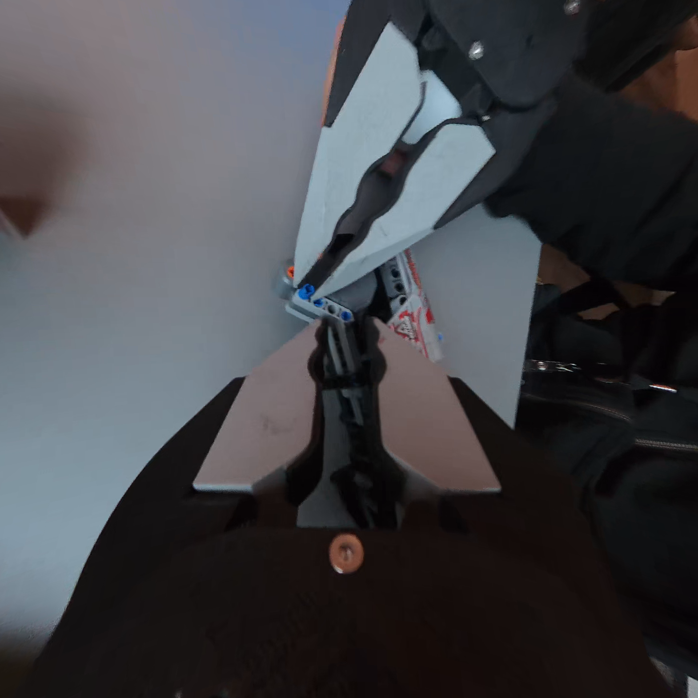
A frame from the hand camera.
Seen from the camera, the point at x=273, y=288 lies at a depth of 17.8 cm.
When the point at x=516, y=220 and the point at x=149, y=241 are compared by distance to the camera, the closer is the point at x=149, y=241.
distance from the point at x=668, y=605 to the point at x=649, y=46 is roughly 85.5 cm
